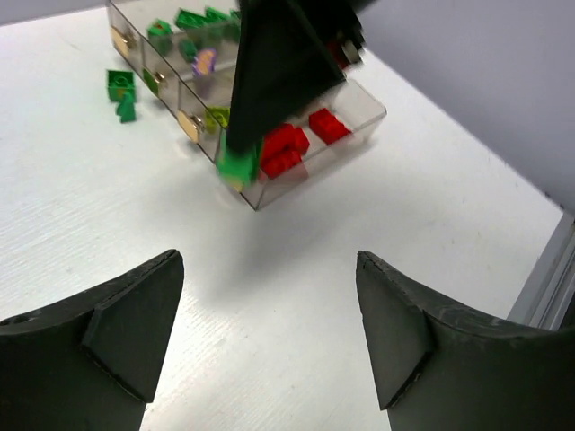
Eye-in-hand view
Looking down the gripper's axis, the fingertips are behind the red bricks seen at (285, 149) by 10.5 inches.
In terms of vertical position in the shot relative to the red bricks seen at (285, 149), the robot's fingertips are further down.
